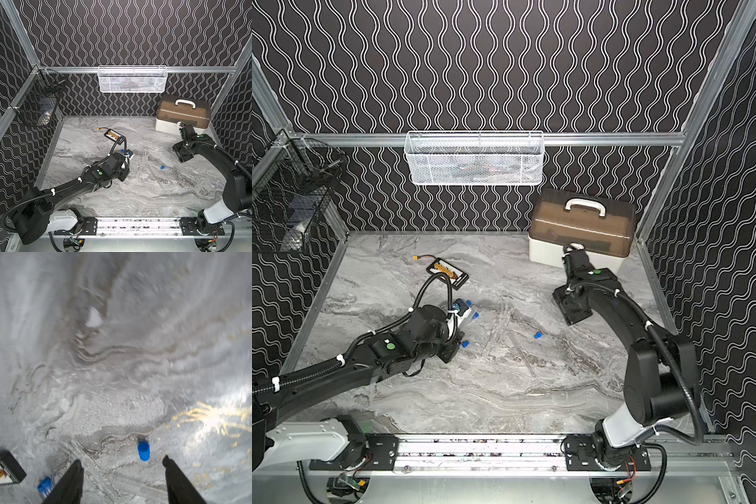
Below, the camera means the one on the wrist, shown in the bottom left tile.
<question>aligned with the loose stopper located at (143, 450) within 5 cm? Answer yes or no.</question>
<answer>no</answer>
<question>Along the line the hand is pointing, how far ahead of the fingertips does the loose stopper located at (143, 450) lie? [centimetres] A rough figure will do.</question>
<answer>The loose stopper located at (143, 450): 8 cm.</answer>
